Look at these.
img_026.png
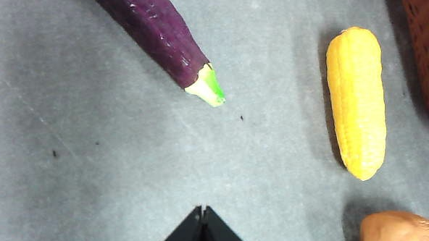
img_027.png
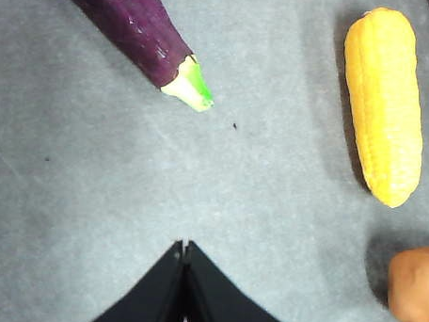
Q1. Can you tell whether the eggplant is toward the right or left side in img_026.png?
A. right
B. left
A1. B

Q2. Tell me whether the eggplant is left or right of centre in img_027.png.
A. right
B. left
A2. B

